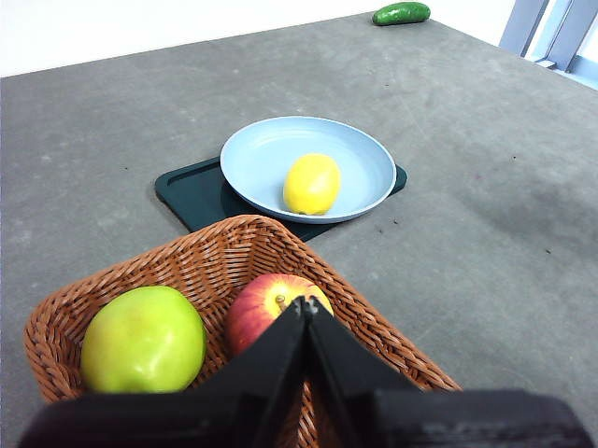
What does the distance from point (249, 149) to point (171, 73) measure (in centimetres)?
25.1

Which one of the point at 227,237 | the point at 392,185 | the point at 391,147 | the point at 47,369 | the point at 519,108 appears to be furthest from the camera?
the point at 519,108

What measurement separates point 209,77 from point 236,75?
1.77 inches

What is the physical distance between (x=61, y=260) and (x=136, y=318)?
175 millimetres

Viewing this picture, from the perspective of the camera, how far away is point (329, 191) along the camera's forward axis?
432 millimetres

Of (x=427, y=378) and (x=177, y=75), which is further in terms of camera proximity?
(x=177, y=75)

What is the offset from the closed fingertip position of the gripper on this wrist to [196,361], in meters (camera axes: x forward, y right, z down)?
(0.143, -0.071, 0.062)

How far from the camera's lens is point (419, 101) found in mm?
708

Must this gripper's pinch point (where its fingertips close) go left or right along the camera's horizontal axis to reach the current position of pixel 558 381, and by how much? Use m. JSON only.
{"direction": "right", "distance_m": 0.210}

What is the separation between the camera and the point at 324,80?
72.4cm

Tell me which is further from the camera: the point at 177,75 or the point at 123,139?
the point at 177,75

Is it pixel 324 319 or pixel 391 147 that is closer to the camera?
pixel 324 319

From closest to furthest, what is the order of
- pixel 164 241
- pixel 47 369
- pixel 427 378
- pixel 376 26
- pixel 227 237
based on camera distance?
pixel 47 369 → pixel 427 378 → pixel 227 237 → pixel 164 241 → pixel 376 26

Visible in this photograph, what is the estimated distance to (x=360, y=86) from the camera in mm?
724

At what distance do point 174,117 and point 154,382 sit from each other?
424mm

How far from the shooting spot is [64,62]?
634mm

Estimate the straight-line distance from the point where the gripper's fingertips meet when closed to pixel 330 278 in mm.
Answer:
190

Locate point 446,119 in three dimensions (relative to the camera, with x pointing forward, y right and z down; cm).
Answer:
(67.1, 22.1, -16.5)

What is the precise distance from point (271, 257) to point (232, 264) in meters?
0.036

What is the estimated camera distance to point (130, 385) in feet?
0.795

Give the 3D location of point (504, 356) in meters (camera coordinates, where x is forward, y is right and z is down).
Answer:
(0.366, 0.170, 0.113)

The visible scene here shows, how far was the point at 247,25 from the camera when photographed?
2.675 ft

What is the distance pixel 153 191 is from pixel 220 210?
0.081 m

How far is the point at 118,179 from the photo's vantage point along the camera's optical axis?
0.477 m

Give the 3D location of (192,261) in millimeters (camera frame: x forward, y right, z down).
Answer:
(340, -91, 30)

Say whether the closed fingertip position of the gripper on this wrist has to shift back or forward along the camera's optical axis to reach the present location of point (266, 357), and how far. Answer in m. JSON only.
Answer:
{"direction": "back", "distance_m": 0.041}

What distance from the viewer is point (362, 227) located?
0.465 meters
